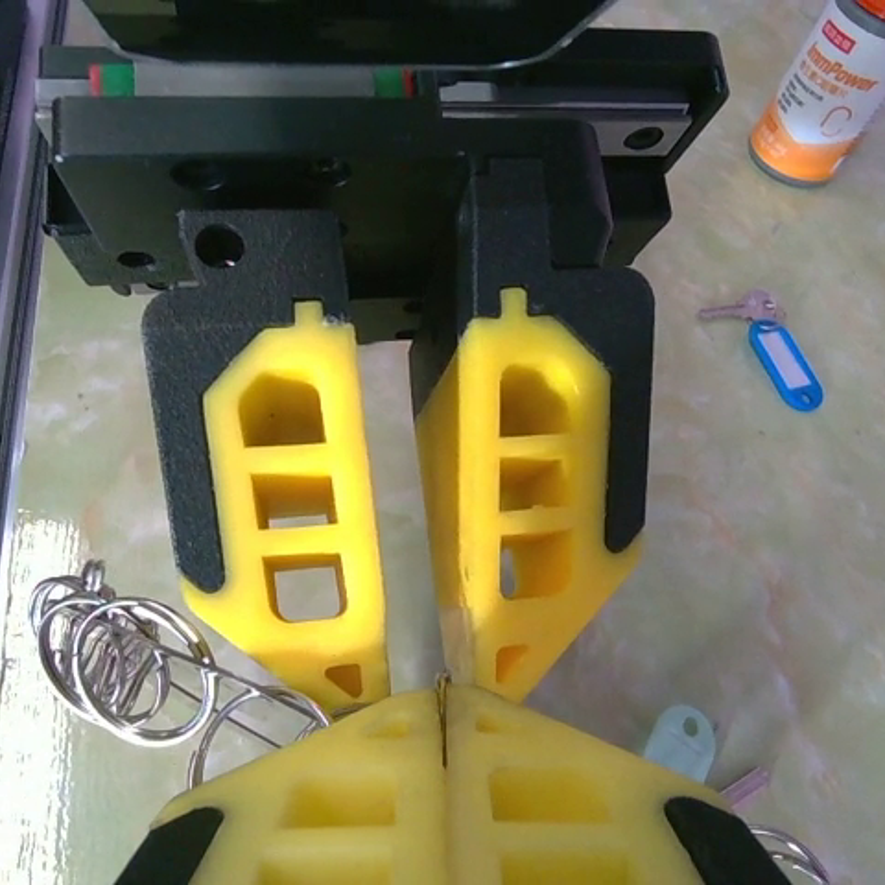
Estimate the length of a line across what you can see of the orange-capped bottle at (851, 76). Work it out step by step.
Real size ≈ 4.8 cm
Endpoints: (806, 41), (883, 100)
Apparent size = √((883 - 806)² + (100 - 41)²) = 97 px
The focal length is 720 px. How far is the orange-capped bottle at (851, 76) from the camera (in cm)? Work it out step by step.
Depth = focal length · real size / apparent size = 720 · 4.8 / 97 = 35.6 cm
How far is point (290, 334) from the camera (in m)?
0.09
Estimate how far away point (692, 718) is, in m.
0.24
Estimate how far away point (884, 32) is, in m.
0.32
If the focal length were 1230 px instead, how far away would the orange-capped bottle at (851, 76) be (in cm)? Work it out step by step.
Depth = focal length · real size / apparent size = 1230 · 4.8 / 97 = 60.9 cm
